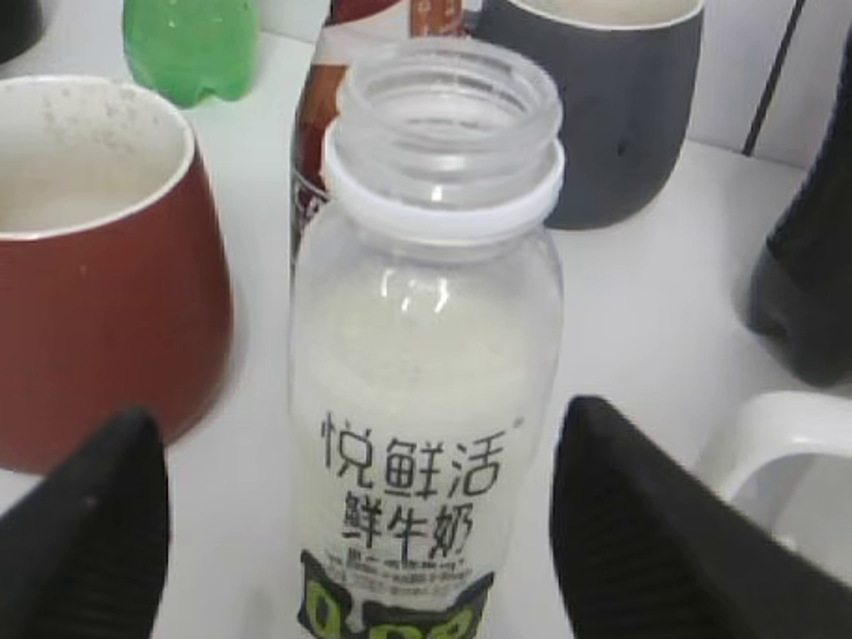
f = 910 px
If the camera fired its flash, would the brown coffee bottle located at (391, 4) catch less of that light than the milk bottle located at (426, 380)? Yes.
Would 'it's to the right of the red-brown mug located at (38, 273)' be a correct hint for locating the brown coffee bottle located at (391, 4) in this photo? Yes.
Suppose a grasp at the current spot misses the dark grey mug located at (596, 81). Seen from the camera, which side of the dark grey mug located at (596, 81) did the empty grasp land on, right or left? Left.
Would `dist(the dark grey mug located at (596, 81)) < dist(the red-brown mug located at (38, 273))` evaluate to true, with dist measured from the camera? No.
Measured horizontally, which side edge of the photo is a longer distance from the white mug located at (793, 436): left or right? Left.
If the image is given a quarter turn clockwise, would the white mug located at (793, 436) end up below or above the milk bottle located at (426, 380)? Below.
